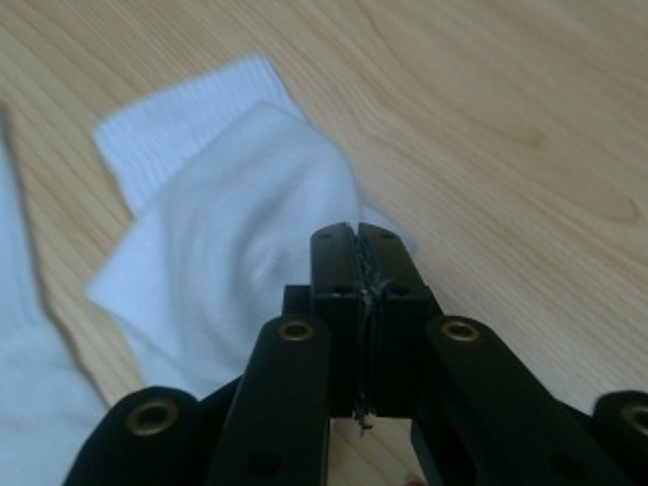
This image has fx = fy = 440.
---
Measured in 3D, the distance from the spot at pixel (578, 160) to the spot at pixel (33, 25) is 23 centimetres.
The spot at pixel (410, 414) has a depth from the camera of 8 centimetres.
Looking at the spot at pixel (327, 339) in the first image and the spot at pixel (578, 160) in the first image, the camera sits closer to the spot at pixel (327, 339) in the first image.
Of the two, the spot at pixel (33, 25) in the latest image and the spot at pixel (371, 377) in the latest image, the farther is the spot at pixel (33, 25) in the latest image.
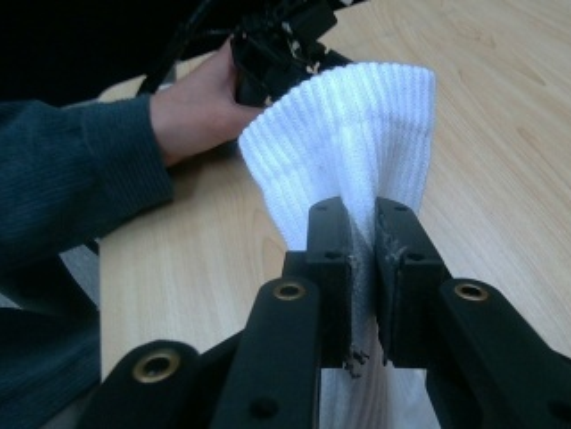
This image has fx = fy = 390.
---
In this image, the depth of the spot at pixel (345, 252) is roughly 8 centimetres.
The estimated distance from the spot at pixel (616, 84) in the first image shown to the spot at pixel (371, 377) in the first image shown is 17 centimetres.
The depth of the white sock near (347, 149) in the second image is 11 centimetres.
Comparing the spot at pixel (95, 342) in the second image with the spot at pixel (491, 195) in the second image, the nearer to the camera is the spot at pixel (491, 195) in the second image.
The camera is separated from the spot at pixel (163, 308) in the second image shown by 27 centimetres.
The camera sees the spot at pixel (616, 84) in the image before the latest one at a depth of 18 centimetres.
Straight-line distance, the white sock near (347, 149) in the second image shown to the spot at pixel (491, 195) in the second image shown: 21 centimetres.
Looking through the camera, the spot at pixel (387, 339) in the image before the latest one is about 8 centimetres away.
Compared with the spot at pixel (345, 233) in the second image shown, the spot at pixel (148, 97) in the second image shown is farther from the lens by 21 centimetres.
